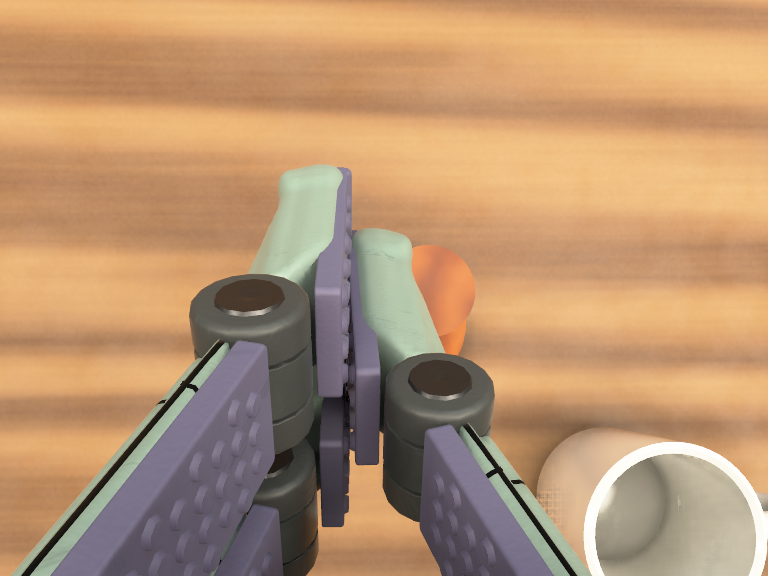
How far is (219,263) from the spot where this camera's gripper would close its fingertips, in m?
0.208

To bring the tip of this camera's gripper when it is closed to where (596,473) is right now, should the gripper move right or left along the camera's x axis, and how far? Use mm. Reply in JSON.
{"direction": "right", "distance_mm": 84}

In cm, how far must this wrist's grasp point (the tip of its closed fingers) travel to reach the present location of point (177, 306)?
21.2

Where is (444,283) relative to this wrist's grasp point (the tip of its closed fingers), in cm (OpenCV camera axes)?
(2.1, -0.5, 3.8)

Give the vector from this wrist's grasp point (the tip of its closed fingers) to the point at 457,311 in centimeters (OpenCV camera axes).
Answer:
(2.4, 0.2, 3.8)

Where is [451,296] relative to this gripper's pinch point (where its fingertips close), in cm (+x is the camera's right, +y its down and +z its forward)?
(2.3, -0.2, 3.8)

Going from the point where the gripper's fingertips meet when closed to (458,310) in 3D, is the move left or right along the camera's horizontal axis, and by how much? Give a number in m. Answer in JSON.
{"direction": "right", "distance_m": 0.024}

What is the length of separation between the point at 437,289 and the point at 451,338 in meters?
0.151

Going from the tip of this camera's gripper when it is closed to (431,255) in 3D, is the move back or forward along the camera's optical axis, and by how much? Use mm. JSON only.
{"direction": "forward", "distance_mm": 39}

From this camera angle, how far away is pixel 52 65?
33.3 cm

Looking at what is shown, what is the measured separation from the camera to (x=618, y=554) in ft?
1.048

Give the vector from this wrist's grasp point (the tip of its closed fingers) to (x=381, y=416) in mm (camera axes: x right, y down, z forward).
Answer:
(6, 17, -18)

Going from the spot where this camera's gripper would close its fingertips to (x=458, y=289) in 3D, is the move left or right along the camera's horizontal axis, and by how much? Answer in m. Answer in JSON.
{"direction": "right", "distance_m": 0.024}

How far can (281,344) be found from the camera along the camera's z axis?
8.6 centimetres

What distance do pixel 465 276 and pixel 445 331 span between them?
14 mm

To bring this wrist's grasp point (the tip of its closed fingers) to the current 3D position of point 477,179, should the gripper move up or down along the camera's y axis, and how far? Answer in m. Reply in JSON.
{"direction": "up", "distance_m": 0.055}

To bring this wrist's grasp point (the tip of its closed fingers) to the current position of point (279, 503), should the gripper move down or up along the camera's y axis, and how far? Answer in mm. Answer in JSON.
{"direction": "down", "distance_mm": 25}

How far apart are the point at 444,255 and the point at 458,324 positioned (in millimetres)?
17

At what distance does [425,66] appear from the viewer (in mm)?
341

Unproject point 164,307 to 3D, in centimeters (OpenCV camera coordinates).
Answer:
(-9.9, 0.9, 32.5)
